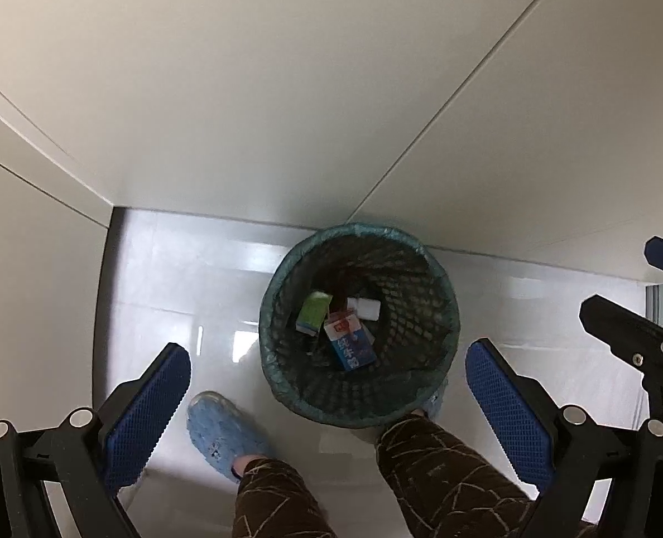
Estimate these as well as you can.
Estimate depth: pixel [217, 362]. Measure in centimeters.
64.1 cm
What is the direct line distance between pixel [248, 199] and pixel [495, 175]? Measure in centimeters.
32.8 cm
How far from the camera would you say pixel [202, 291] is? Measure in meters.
0.649 m
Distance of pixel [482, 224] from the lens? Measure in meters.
0.469 m
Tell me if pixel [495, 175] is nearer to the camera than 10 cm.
no
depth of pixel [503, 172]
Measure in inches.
11.4 in
